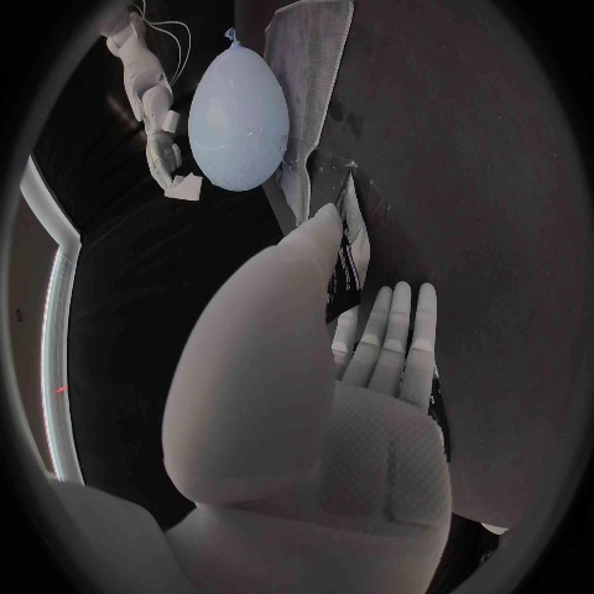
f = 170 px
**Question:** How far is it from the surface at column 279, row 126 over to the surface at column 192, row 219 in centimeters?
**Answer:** 89.3 cm

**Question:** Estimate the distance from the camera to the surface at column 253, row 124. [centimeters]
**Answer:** 17.5 cm

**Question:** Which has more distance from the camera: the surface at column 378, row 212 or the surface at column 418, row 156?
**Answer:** The surface at column 378, row 212

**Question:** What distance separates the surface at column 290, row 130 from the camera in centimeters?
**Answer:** 23.3 cm

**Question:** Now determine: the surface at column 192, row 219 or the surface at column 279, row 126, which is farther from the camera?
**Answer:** The surface at column 192, row 219

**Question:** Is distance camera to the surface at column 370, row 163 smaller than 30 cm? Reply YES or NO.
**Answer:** YES

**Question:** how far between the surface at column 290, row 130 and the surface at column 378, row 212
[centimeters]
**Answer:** 19.7 cm

